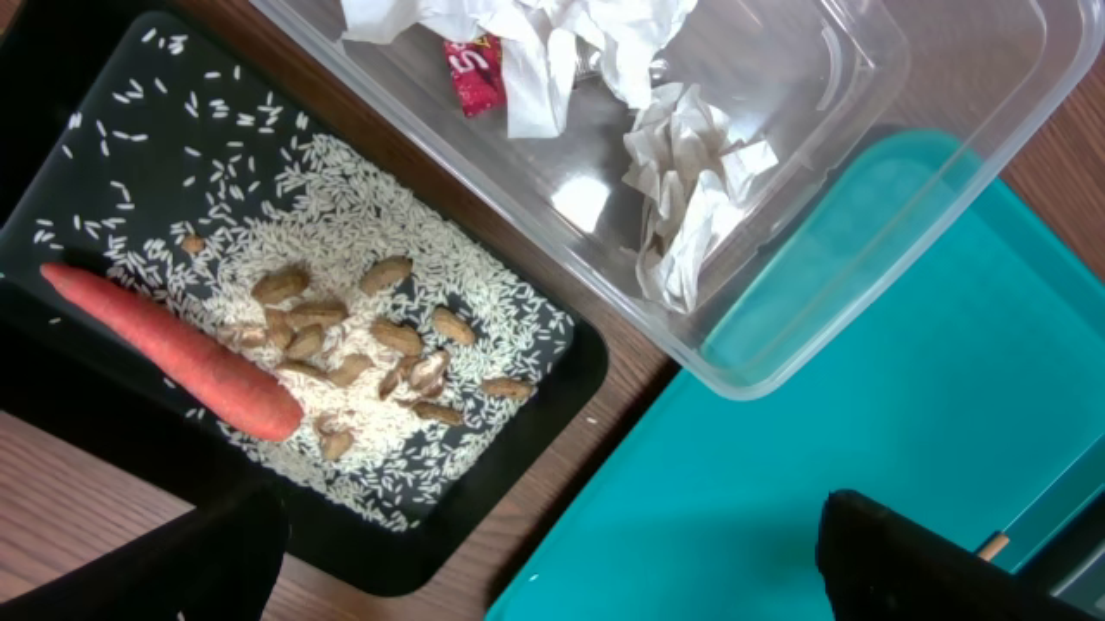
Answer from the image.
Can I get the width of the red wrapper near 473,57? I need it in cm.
roughly 2.0 cm
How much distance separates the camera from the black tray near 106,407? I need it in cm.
27.2 cm, roughly.
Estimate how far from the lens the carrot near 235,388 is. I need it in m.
0.269 m, roughly.
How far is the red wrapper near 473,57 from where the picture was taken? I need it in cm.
About 22.5 cm from the camera.
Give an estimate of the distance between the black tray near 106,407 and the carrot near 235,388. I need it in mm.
Close to 67 mm.
